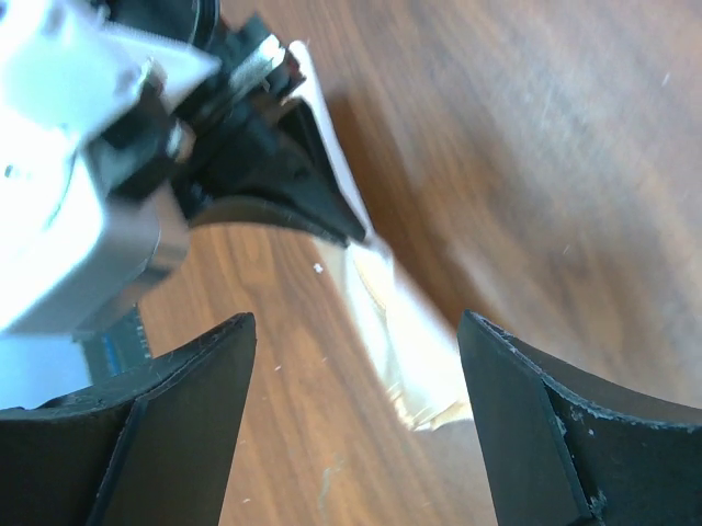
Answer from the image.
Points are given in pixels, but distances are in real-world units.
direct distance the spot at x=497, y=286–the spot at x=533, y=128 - 3.6in
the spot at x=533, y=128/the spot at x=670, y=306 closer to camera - the spot at x=670, y=306
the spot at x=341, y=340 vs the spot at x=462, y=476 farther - the spot at x=341, y=340
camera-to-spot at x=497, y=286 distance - 9.9in
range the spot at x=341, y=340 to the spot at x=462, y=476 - 4.6in
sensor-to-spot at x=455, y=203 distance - 10.5in
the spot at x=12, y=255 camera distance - 3.2in
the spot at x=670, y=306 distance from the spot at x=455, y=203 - 4.9in
